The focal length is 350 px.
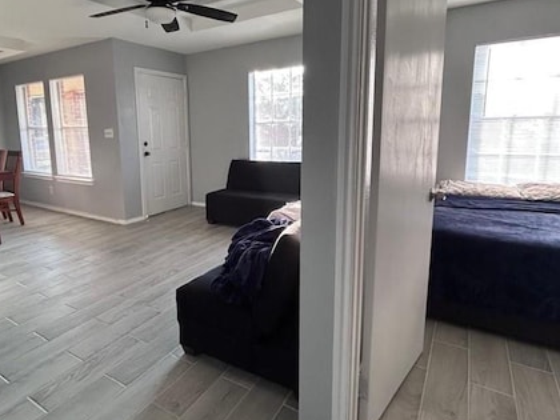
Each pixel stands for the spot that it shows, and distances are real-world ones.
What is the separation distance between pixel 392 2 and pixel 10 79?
6.64 m

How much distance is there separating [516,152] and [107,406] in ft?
13.7

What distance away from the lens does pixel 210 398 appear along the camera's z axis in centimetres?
175

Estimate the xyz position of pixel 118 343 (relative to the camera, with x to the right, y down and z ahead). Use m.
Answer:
(-1.01, 0.81, 2.11)

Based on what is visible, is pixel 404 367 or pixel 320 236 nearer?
pixel 320 236

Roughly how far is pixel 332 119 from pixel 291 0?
2692mm

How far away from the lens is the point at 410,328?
1920 mm

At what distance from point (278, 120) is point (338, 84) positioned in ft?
12.3

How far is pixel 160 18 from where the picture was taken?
2.56m

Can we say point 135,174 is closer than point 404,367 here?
No

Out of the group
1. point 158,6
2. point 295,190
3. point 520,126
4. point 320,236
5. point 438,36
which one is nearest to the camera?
point 320,236

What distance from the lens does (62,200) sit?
5114 mm

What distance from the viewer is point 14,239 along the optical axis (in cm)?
384

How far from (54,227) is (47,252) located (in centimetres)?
105

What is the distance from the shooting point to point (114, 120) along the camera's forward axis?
425 centimetres

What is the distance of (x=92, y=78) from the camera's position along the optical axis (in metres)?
4.28

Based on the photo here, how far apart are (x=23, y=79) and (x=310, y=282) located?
620 centimetres

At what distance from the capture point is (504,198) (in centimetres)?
341

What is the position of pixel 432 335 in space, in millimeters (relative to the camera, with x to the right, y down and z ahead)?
(927, 766, 2380)

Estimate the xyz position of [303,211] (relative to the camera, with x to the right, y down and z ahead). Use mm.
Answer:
(76, -2, 1320)

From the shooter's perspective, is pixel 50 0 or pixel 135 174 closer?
pixel 50 0

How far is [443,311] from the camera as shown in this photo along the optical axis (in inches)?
97.4

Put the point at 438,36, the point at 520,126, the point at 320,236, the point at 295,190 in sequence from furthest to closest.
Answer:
the point at 295,190
the point at 520,126
the point at 438,36
the point at 320,236
